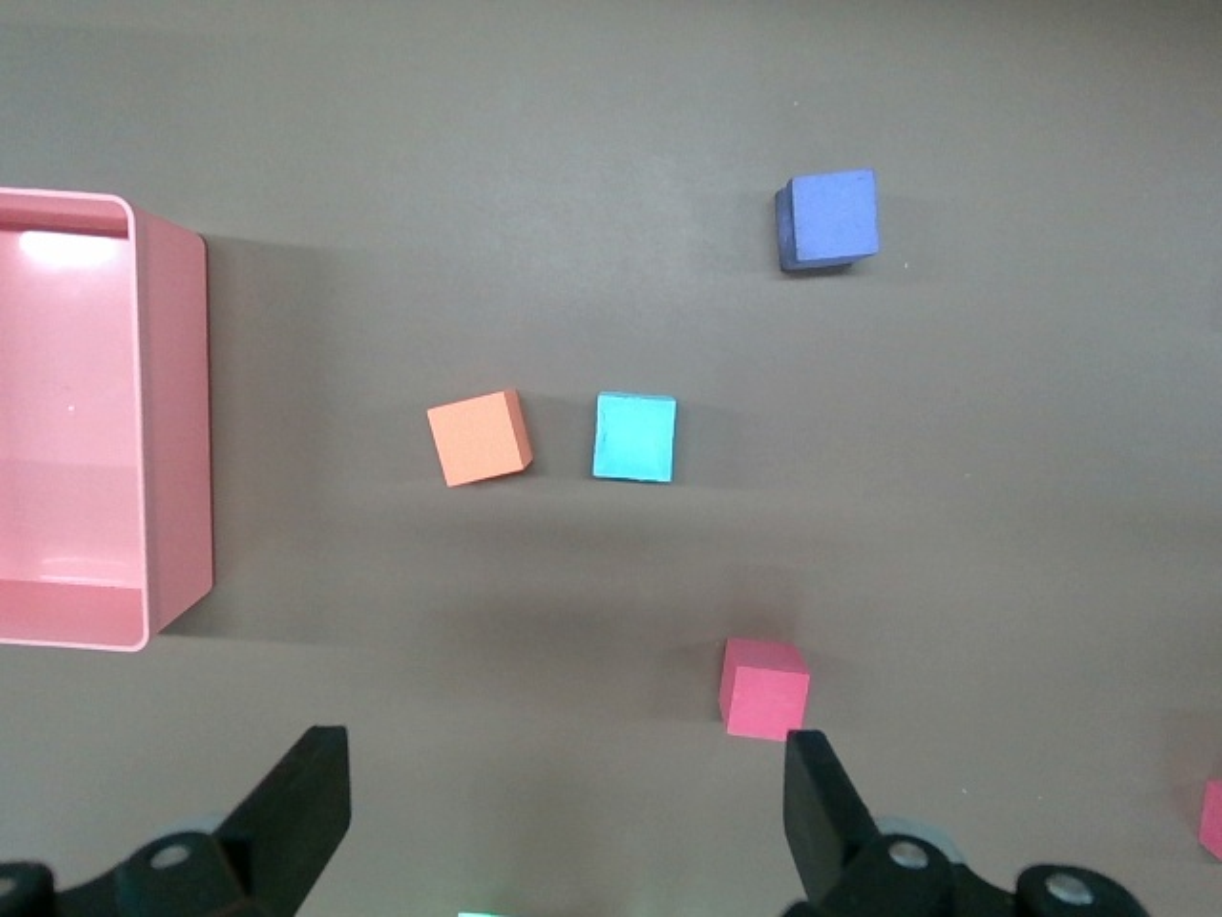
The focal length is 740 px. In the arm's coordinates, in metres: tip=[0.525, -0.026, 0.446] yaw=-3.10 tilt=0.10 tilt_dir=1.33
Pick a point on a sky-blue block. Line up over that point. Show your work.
Sky-blue block: pixel (634, 430)
Going straight down, the gripper lands at: (617, 454)
Gap right in the image ≈ 0.014 m
Gap up in the image ≈ 0.017 m
Image right, in the arm's axes = (cos(yaw), sin(yaw)) = (cos(-3.10), sin(-3.10)) = (-0.999, -0.042)
Image up, in the arm's axes = (-sin(yaw), cos(yaw)) = (0.042, -0.999)
Move = gap right × image right + gap up × image up = 0.014 × (-0.999, -0.042) + 0.017 × (0.042, -0.999) = (-0.013, -0.018) m
New position = tip + move = (0.525, -0.026) + (-0.013, -0.018) = (0.512, -0.044) m
Length of the move = √((-0.013)² + (-0.018)²) = 0.022 m
Already lined up (within 0.02 m)? 0.022 ≥ 0.02, so no
